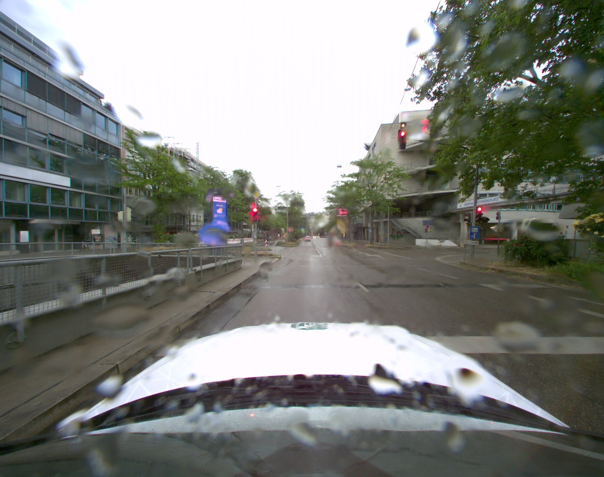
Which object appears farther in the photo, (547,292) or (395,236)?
(395,236)

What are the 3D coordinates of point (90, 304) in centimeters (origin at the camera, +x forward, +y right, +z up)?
(1166, -1113, -346)

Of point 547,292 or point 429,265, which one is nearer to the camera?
point 547,292

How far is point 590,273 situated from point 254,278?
10620 millimetres

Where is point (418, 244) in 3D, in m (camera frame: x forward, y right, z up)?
(37.36, 18.52, -1.20)

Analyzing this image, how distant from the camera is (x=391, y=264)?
13.0 m

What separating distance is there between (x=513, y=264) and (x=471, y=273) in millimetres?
3436

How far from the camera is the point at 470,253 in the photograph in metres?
20.6

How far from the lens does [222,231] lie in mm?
17164

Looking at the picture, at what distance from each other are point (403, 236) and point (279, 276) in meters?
38.3

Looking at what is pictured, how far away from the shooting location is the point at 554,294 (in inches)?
233

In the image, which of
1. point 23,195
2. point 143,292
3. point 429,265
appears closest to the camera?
point 143,292

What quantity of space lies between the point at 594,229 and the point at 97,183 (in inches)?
1479

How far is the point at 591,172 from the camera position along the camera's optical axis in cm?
1352

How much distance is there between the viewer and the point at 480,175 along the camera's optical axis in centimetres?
1405

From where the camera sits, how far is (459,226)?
118 ft

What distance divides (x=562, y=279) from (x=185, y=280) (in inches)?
452

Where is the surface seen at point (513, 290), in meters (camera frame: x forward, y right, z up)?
(6.38, 5.87, -1.49)

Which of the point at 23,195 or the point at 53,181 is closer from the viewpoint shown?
the point at 23,195

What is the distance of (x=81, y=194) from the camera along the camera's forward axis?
77.2 feet

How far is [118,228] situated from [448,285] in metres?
35.3

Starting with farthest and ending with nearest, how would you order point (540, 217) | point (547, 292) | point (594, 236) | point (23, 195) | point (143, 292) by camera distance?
1. point (540, 217)
2. point (23, 195)
3. point (594, 236)
4. point (547, 292)
5. point (143, 292)

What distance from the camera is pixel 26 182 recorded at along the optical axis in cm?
1865
